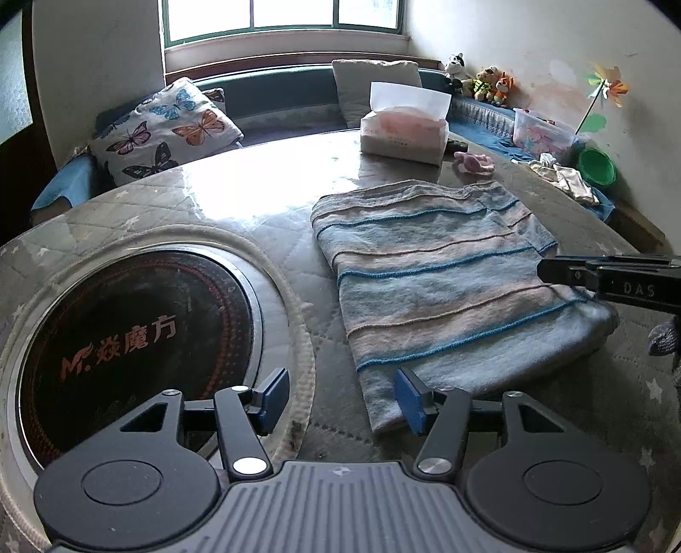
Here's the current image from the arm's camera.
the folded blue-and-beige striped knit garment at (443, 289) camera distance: 21 cm.
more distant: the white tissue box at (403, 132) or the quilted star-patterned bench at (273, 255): The white tissue box.
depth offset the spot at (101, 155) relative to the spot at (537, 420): 93 cm.
